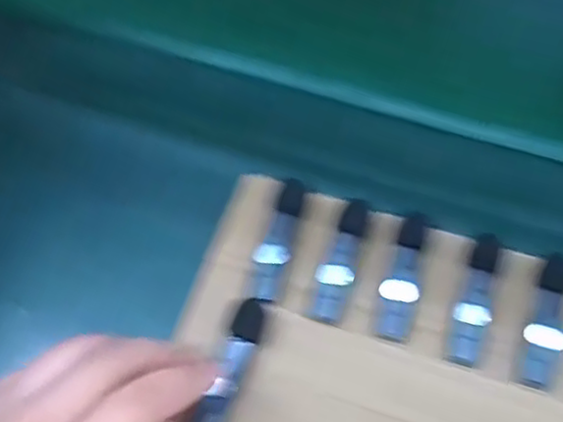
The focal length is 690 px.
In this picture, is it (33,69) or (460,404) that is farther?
(33,69)

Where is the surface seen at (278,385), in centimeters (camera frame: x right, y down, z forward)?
(-0.1, 8.2, 32.8)

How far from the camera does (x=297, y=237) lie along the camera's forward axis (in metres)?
0.345

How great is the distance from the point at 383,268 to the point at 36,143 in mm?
268

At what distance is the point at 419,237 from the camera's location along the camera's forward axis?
0.344 meters

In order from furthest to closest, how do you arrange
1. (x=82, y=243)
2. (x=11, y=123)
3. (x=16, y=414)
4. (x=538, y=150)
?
(x=82, y=243)
(x=11, y=123)
(x=538, y=150)
(x=16, y=414)

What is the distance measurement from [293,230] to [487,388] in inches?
4.67

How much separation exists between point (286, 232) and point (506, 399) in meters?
0.130

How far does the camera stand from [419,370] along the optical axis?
325 mm

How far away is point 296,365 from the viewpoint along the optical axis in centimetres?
32.9

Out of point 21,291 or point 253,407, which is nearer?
point 253,407

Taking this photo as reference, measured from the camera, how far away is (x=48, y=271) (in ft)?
1.680

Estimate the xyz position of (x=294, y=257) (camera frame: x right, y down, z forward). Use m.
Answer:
(0.006, 0.023, 0.341)

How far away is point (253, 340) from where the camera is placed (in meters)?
0.331

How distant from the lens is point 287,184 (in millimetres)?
354

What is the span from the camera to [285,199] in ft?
1.153

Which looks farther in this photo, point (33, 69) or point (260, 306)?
point (33, 69)

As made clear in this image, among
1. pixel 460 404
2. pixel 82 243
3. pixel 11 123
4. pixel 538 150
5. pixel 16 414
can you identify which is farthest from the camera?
pixel 82 243

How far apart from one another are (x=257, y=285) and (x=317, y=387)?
0.057m

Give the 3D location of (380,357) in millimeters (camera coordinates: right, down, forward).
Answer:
(47, 70, 328)

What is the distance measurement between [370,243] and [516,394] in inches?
3.82

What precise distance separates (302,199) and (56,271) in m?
0.246

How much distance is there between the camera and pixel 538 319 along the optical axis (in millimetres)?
318
